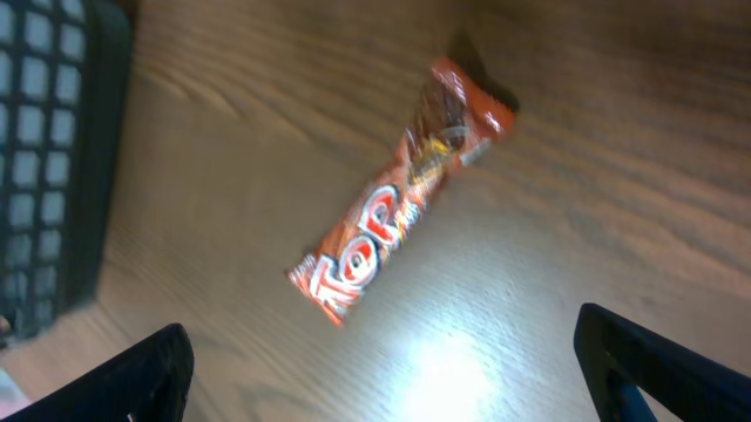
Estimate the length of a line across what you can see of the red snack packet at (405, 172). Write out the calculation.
True size ~ 16.3 cm
Edges: (302, 292), (478, 88)
Size in the image = sqrt((478 - 302)**2 + (292 - 88)**2) = 269 px
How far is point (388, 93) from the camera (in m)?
0.24
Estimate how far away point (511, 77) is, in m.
0.20
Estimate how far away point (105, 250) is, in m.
0.39
